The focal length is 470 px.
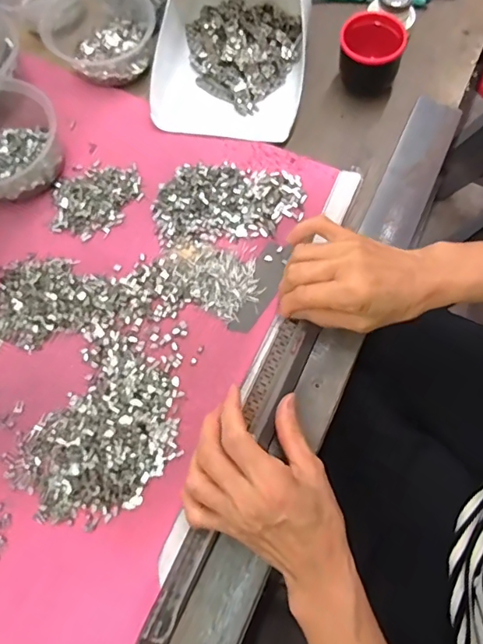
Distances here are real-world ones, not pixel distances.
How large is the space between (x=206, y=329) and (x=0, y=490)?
19.6 centimetres

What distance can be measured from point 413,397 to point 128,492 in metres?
0.336

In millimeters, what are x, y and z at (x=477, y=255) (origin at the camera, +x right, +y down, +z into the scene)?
(186, -53, 351)

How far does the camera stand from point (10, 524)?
0.403 metres

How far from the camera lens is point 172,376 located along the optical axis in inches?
16.23

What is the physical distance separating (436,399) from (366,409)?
87 mm

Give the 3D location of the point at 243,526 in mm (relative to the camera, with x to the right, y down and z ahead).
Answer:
(4, 137, 347)

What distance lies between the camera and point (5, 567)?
0.394 meters

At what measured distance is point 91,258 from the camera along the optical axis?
45.1 centimetres

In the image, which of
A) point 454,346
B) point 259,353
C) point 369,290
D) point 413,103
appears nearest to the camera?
point 369,290

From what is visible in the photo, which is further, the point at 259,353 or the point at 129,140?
the point at 129,140

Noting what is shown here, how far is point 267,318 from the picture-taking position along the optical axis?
16.41 inches

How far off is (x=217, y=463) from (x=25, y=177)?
31.5 cm

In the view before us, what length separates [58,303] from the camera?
1.434 ft

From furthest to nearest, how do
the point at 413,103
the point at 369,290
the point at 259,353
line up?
the point at 413,103, the point at 259,353, the point at 369,290

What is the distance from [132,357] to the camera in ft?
1.377

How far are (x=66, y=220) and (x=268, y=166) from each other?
198 mm

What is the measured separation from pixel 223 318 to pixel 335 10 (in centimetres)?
39.2

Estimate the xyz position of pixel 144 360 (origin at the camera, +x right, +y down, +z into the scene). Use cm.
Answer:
(-7.9, 2.9, 41.7)

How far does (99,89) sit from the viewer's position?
0.503m

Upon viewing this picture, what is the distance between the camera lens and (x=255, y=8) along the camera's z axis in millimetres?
482

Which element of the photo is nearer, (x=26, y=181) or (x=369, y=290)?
(x=369, y=290)

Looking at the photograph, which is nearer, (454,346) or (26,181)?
(26,181)
